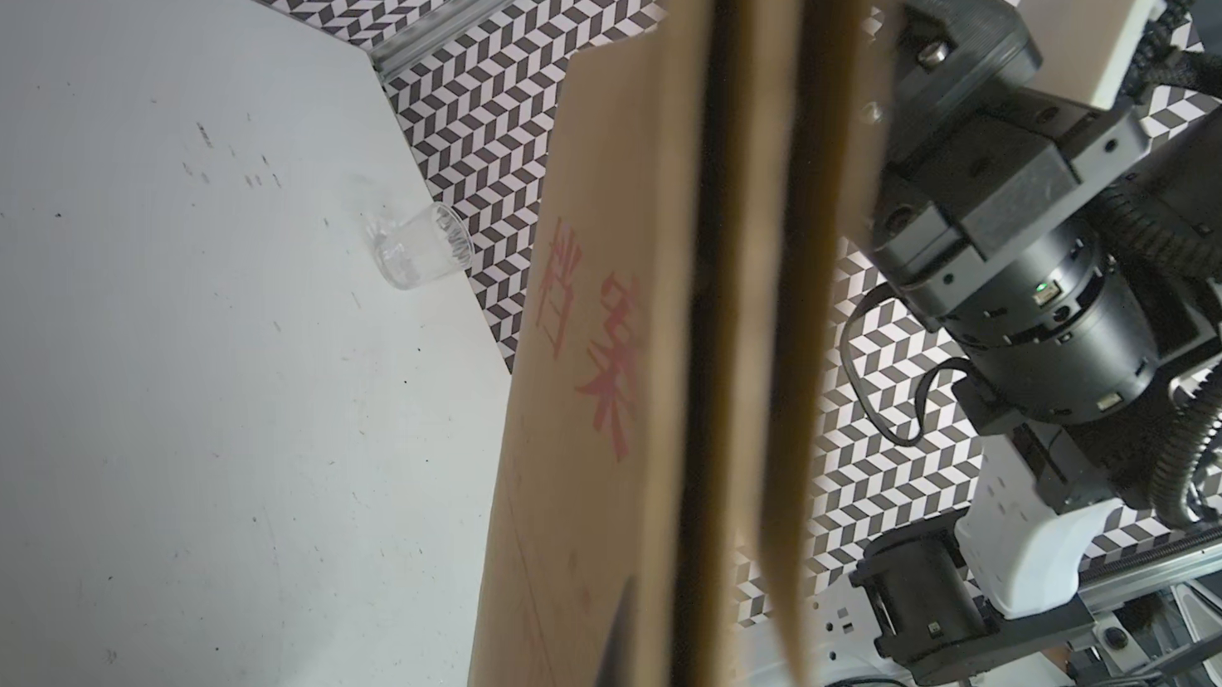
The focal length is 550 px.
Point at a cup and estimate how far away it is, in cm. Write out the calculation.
Location: (424, 247)
Edges: (408, 219), (437, 278)
Size in pixels = √((437 − 408)² + (278 − 219)²) = 66 px
Physical size ≈ 6.6 cm
Distance from the camera = focal length × physical size ÷ size in pixels = 550 × 6.6 ÷ 66 = 55.0 cm
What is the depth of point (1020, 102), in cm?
14.7
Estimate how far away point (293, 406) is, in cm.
42.6
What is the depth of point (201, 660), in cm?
30.8
